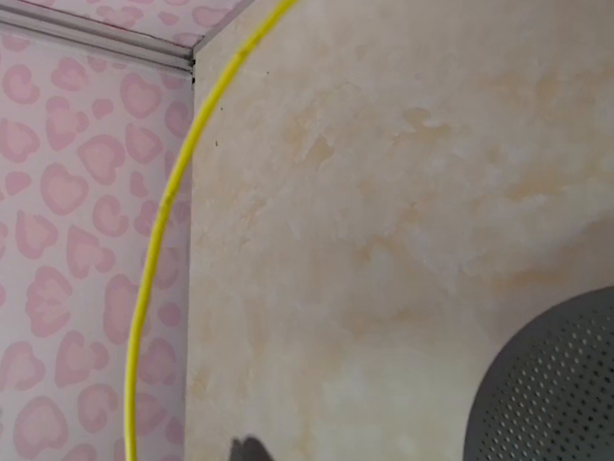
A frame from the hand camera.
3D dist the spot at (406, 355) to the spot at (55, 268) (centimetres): 47.7
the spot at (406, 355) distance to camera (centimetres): 48.9
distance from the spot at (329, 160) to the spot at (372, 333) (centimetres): 15.2
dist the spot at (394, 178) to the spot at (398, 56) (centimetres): 9.9
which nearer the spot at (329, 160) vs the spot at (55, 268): spot at (329, 160)
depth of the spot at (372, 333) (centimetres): 51.6
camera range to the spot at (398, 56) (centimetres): 52.3
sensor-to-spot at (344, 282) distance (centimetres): 54.6
